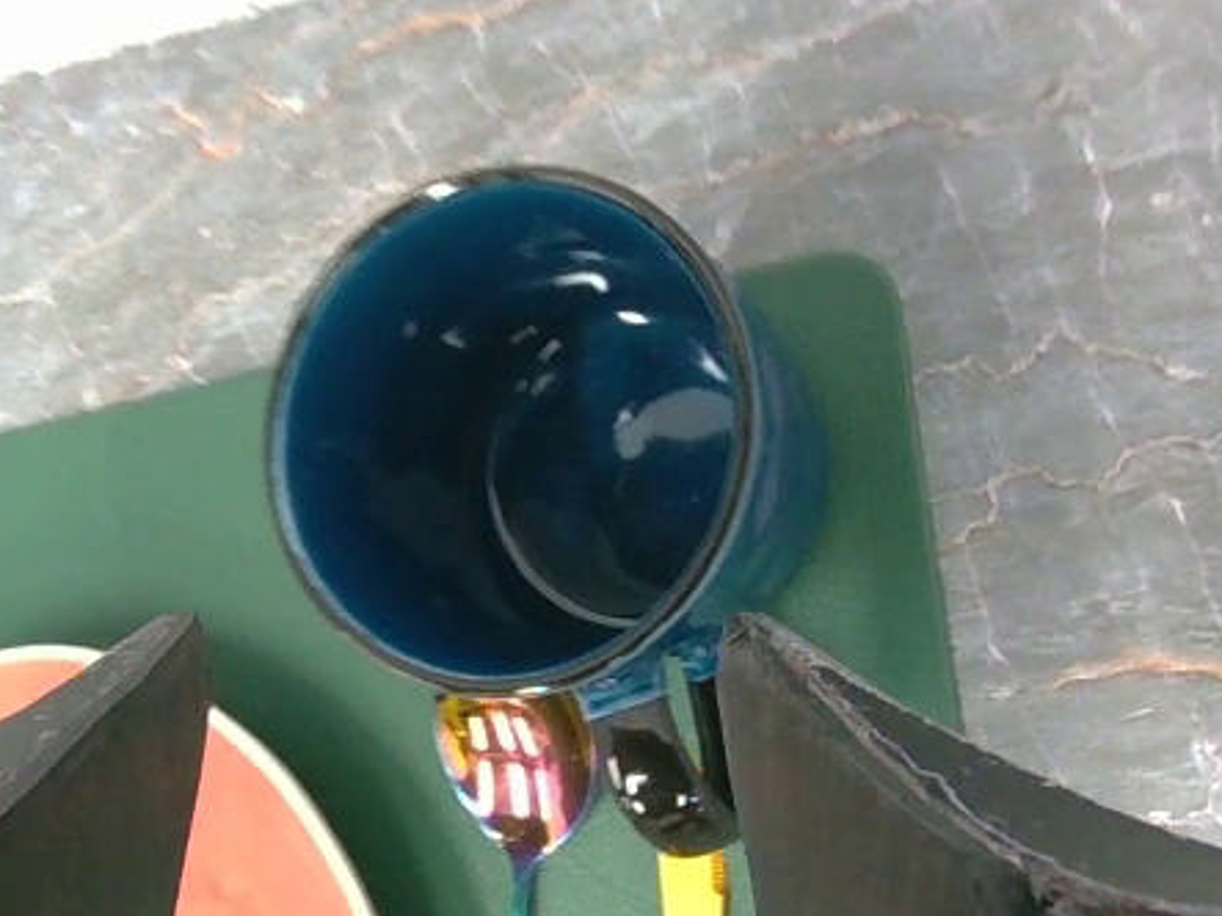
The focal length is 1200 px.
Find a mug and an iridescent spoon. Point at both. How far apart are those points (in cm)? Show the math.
Mug: pixel (550, 448), depth ≈ 26.3 cm
Iridescent spoon: pixel (517, 743), depth ≈ 26.0 cm
Gap across the image ≈ 6.5 cm
Depth gap = 26.3 - 26.0 = 0.3 cm
Distance = √(gap across the image² + depth gap²) = √(6.5² + 0.3²) = 6.5 cm
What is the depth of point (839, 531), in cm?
25.7
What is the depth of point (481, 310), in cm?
23.7
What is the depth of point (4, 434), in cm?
37.1
